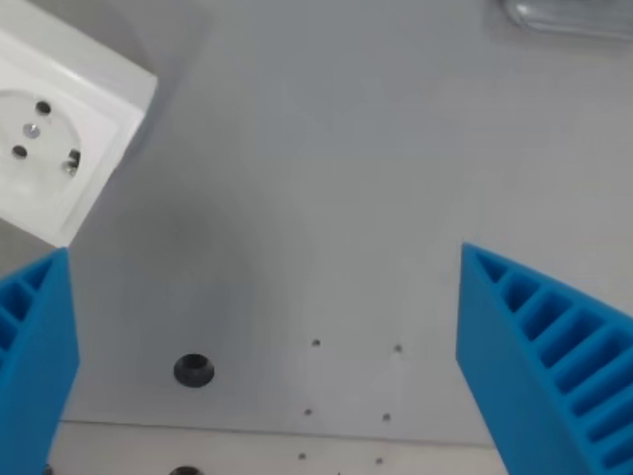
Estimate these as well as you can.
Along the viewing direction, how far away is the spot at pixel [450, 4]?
36.7 cm from the camera.
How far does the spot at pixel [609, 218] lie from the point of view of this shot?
About 40.7 cm.
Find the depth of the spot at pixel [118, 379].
The depth is 42.3 cm.
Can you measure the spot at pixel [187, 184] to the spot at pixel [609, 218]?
Somewhere around 17.2 cm.
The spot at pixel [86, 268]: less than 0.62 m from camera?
yes
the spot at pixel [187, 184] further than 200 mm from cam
yes
